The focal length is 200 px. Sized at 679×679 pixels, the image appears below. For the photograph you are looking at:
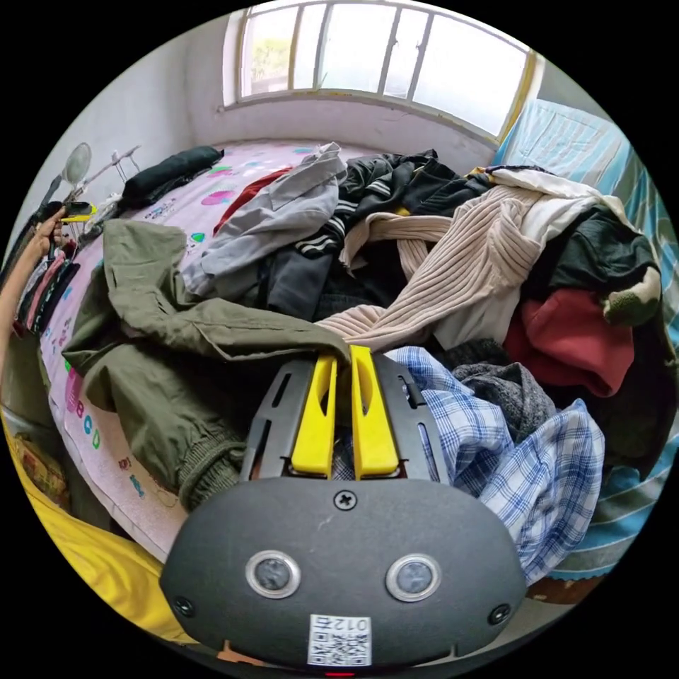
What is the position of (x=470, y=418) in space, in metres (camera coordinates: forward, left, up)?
(0.126, -0.099, -0.055)

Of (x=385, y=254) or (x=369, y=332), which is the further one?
(x=385, y=254)

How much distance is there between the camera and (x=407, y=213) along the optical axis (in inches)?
14.72

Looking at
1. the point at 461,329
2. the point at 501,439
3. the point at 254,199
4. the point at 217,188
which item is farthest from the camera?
the point at 217,188

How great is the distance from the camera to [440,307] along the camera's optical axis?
248 millimetres

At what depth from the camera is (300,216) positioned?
1.060 ft

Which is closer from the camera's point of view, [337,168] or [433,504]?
[433,504]

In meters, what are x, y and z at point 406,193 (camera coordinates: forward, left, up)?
(0.382, -0.160, 0.367)

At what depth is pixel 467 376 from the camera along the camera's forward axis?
0.216m

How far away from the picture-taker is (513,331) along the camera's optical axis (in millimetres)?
229

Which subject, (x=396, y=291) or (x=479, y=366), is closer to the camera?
(x=479, y=366)

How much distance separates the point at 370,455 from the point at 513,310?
12.02 inches

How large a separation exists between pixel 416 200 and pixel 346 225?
174mm

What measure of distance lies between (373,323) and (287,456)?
22.6 cm

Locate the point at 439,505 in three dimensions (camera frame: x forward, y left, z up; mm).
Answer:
(40, -27, -44)

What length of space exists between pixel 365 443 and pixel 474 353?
0.854 ft

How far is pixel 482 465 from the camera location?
0.122m

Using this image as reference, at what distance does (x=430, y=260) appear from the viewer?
274mm

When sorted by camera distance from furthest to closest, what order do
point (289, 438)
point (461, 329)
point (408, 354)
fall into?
point (461, 329) → point (408, 354) → point (289, 438)

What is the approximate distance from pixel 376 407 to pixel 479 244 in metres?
0.314

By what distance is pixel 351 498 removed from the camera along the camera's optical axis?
4.5cm

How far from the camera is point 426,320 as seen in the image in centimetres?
24.5

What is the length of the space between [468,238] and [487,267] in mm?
60
